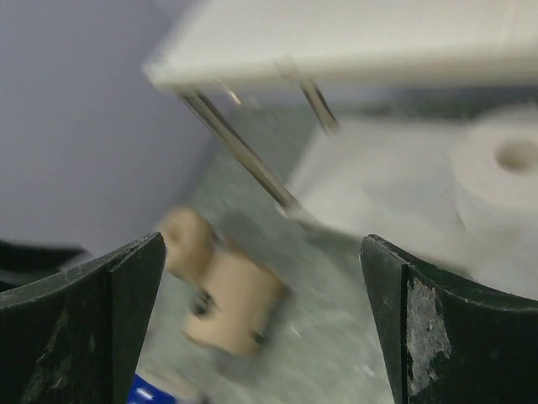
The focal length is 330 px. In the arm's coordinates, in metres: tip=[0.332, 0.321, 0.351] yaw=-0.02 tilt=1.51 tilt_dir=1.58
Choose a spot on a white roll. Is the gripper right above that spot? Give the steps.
White roll: pixel (504, 168)
Spot straight below the gripper: (412, 359)
Error right in the image ≈ 0.139 m
Error up in the image ≈ 0.123 m
Image right, in the arm's axes = (cos(yaw), sin(yaw)) = (cos(-0.02), sin(-0.02)) = (1.000, -0.020)
Image up, in the arm's axes = (-sin(yaw), cos(yaw)) = (0.020, 1.000)
Move = error right × image right + error up × image up = 0.139 × (1.000, -0.020) + 0.123 × (0.020, 1.000) = (0.141, 0.120) m
New position = tip + move = (0.332, 0.321) + (0.141, 0.120) = (0.473, 0.441) m
Length of the move = √(0.141² + 0.120²) = 0.185 m
Lined up (within 0.02 m)? 0.185 ≥ 0.02, so no
